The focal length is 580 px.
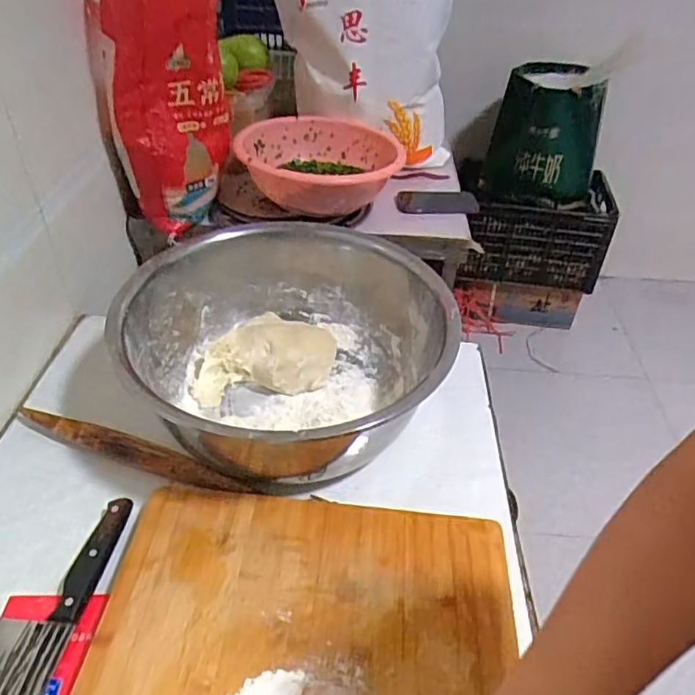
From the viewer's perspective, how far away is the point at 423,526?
60.7cm

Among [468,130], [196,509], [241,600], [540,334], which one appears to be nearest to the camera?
[241,600]

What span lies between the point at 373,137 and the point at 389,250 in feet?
1.521

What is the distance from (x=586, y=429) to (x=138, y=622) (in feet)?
4.752

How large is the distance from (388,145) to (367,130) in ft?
0.241

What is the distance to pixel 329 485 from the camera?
26.16 inches

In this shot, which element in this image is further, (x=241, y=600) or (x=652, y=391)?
(x=652, y=391)

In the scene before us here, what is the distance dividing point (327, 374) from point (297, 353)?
54 mm

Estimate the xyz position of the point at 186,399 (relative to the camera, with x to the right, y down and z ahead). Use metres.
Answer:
(-0.210, 0.068, 0.758)

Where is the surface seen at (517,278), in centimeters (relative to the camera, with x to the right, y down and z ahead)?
(58.2, -23.5, 199.4)

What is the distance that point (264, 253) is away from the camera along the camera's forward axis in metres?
0.841

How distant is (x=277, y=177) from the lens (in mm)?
940

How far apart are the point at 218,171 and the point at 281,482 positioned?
63.0 cm

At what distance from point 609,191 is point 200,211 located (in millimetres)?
1399

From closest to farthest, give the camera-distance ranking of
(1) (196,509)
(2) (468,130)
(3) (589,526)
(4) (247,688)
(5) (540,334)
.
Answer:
(4) (247,688), (1) (196,509), (3) (589,526), (2) (468,130), (5) (540,334)

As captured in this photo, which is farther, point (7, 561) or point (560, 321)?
point (560, 321)

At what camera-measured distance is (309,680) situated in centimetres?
48.7

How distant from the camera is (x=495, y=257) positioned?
6.312ft

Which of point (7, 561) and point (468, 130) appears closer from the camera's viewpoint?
point (7, 561)

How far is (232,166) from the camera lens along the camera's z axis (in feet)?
3.456

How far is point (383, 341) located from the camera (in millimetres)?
824

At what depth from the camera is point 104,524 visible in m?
0.602

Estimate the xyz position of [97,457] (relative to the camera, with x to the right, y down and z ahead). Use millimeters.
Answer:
(-284, 124, 659)
